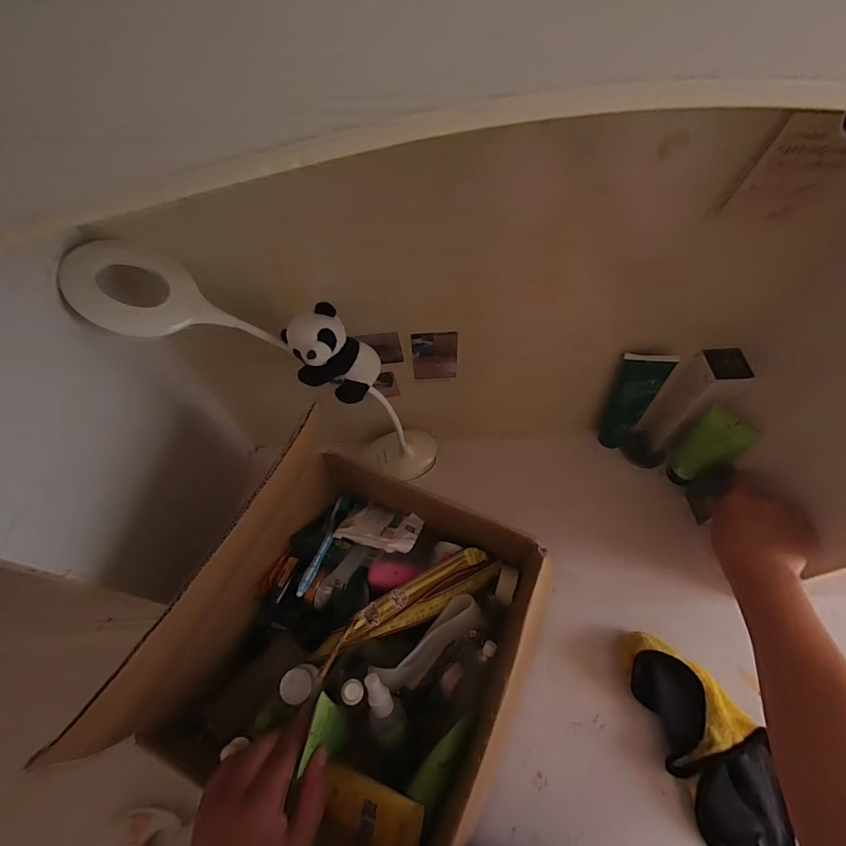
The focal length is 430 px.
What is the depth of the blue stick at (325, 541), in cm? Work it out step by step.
Edge pixels: (345, 496), (299, 598)
Physical size: about 13.8 cm
Size in the image = sqrt((345 - 299)^2 + (598 - 496)^2) = 112 px
Depth = focal length * physical size / size in the image = 430 * 13.8 / 112 = 53.0 cm
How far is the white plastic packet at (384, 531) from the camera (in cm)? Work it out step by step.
Edge pixels: (342, 521), (418, 538)
Physical size: about 9.8 cm
Size in the image = sqrt((418 - 342)^2 + (538 - 521)^2) = 78 px
Depth = focal length * physical size / size in the image = 430 * 9.8 / 78 = 54.0 cm
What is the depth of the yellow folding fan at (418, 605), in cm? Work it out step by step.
Edge pixels: (315, 660), (490, 556)
Physical size: about 22.9 cm
Size in the image = sqrt((490 - 315)^2 + (660 - 556)^2) = 204 px
Depth = focal length * physical size / size in the image = 430 * 22.9 / 204 = 48.3 cm
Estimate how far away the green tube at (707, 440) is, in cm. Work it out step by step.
Edge pixels: (670, 479), (740, 420)
Physical size: about 12.1 cm
Size in the image = sqrt((740 - 670)^2 + (479 - 420)^2) = 92 px
Depth = focal length * physical size / size in the image = 430 * 12.1 / 92 = 56.6 cm
